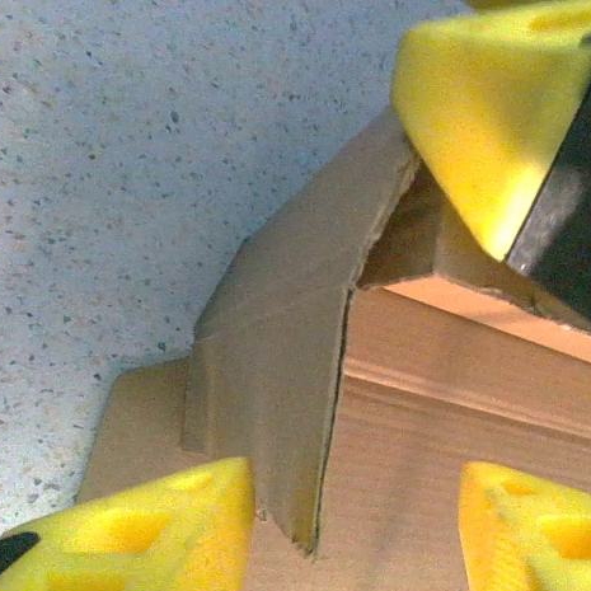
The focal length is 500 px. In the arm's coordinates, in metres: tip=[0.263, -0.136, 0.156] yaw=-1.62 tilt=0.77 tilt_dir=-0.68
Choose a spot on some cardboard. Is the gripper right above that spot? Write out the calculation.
Cardboard: pixel (389, 553)
Spot straight below the gripper: (241, 437)
Offset right in the image ≈ 0.104 m
Offset up in the image ≈ -0.075 m
Image right, in the arm's axes = (cos(yaw), sin(yaw)) = (cos(-1.62), sin(-1.62)) = (-0.049, -0.999)
Image up, in the arm's axes = (-sin(yaw), cos(yaw)) = (0.999, -0.049)
Move = offset right * image right + offset up * image up = 0.104 * (-0.049, -0.999) + (-0.075) * (0.999, -0.049) = (-0.080, -0.100) m
Goal = tip + move = (0.263, -0.136) + (-0.080, -0.100) = (0.183, -0.236) m
Distance to move = sqrt((-0.080)^2 + (-0.100)^2) = 0.128 m
Lined up (within 0.02 m)? 0.128 >= 0.02, so no
